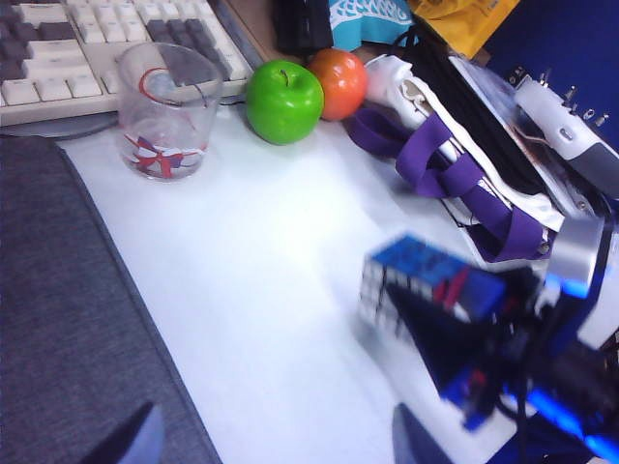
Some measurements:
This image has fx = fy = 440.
Along the approach direction, how far must the gripper still advance to reach the green apple seen at (x=284, y=97), in cm?

About 37.2cm, forward only.

